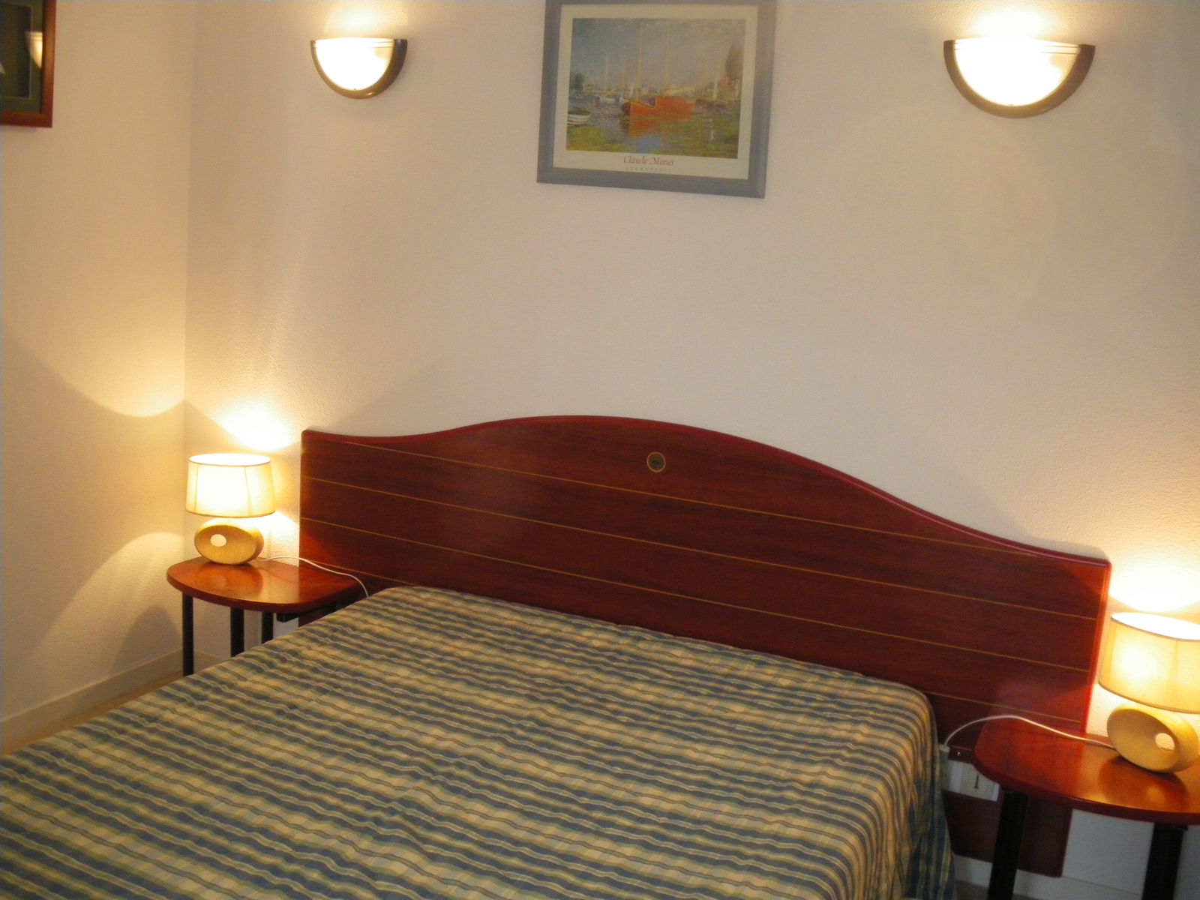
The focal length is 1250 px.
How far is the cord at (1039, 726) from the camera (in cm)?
276.6
